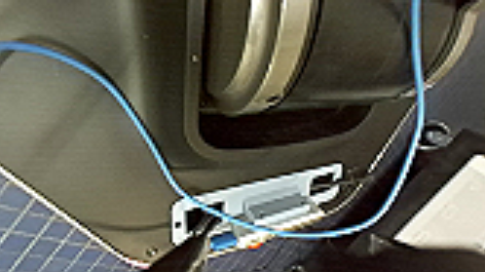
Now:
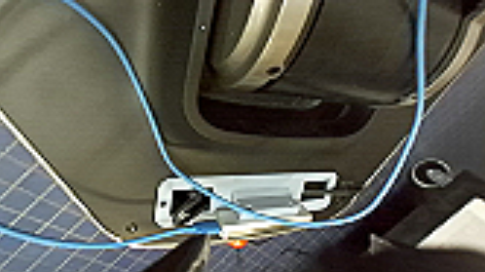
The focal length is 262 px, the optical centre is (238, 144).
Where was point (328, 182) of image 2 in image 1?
[334, 174]
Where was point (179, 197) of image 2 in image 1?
[194, 215]
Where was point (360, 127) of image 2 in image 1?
[361, 120]
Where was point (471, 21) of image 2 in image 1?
[466, 12]
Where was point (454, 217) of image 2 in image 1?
[456, 177]
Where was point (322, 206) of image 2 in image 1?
[330, 197]
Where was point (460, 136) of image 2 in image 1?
[456, 94]
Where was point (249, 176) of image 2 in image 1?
[257, 184]
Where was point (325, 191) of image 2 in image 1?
[332, 183]
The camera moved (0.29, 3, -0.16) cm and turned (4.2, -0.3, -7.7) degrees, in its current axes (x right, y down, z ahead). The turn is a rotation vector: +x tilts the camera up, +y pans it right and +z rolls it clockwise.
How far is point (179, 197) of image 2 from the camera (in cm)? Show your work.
In image 1: (194, 215)
Lens distortion: small
Without the rotation = (194, 215) rotated by (-4.2, 0.3, 7.7) degrees = (184, 229)
Shift in y = 229 - 197 = 32 px
Pixels from centre = 229 - 144 = 85 px
Depth = (focal length × move down - pixels from centre × move ahead) / shift = (262 × 3 - 85 × (-0.16)) / 32 = (786 - (-13.6)) / 32 = 799.6 / 32 = 25.0 cm
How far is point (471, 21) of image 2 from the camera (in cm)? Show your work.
In image 1: (466, 12)
Lens distortion: small
Without the rotation = (466, 12) rotated by (-4.2, 0.3, 7.7) degrees = (476, 65)
Shift in y = 65 - 21 = 44 px
Pixels from centre = 65 - 144 = -79 px
Depth = (focal length × move down - pixels from centre × move ahead) / shift = (262 × 3 - (-79) × (-0.16)) / 44 = (786 - 12.64) / 44 = 773.36 / 44 = 17.6 cm
